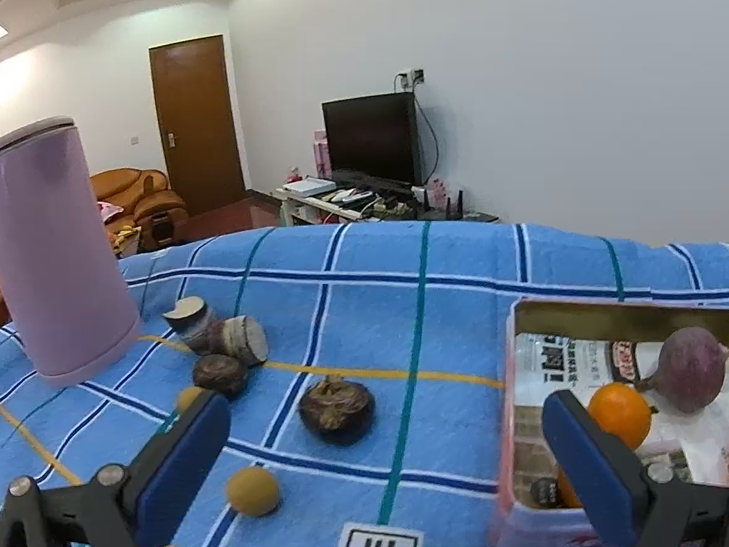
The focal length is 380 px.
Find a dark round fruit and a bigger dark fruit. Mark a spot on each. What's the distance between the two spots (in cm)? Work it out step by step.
Dark round fruit: pixel (220, 374), depth ≈ 23.2 cm
Bigger dark fruit: pixel (337, 409), depth ≈ 19.6 cm
Difference in the image plane ≈ 8.5 cm
Depth difference = 23.2 - 19.6 = 3.6 cm
Total distance = √(difference in the image plane² + depth difference²) = √(8.5² + 3.6²) = 9.2 cm
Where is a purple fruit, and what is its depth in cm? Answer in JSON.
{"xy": [691, 369], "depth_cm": 16.0}
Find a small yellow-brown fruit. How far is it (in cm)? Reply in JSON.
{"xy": [253, 489], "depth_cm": 15.6}
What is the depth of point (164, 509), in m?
0.063
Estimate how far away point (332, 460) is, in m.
0.190
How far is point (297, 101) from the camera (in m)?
2.613
